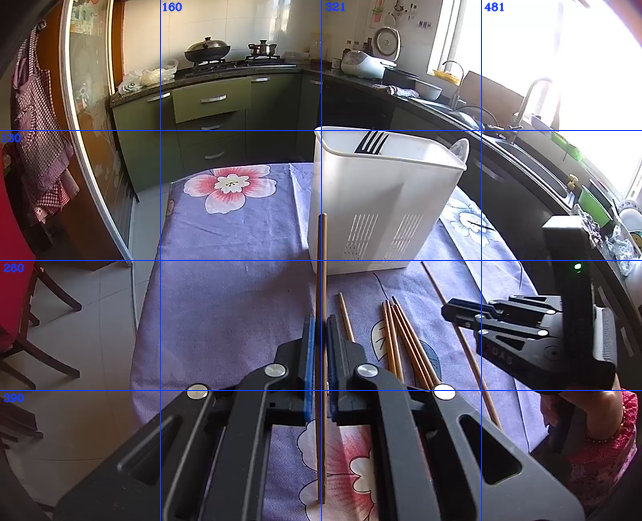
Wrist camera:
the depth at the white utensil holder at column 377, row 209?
8.5 inches from the camera.

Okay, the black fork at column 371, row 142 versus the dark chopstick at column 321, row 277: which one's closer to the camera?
Pretty sure it's the dark chopstick.

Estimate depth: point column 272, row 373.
3.0 inches or so.

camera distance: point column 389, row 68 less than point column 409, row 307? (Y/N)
N

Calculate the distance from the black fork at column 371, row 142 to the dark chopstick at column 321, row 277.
About 6.3 inches.

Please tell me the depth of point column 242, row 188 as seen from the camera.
15.3 inches from the camera.

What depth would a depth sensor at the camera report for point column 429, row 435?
I'd say 2.2 inches.

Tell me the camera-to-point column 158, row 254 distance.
Its depth is about 11.1 inches.

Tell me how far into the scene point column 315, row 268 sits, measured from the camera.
11.2 inches from the camera.

